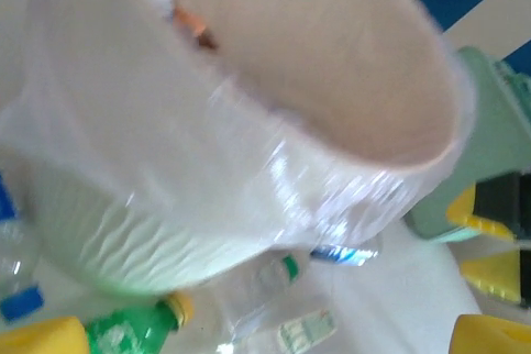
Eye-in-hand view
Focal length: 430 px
To measure how far the blue cap seen at 26,301 is from the gripper, holding the tape's zero end at the gripper, which way would the tape run as seen from the camera, left or right?
Options: left | right
Answer:
left
If a laser pointer's dot moved from the green bottle seen at 126,338 to the blue cap seen at 26,301 on a screen displaying this picture, would it travel right or left?
Options: right | left
Answer:
left
Suppose the image is cut in two down the middle and only the right piece is saved. Is the green bottle seen at 126,338 in the saved piece?
Options: no | yes
Answer:
no
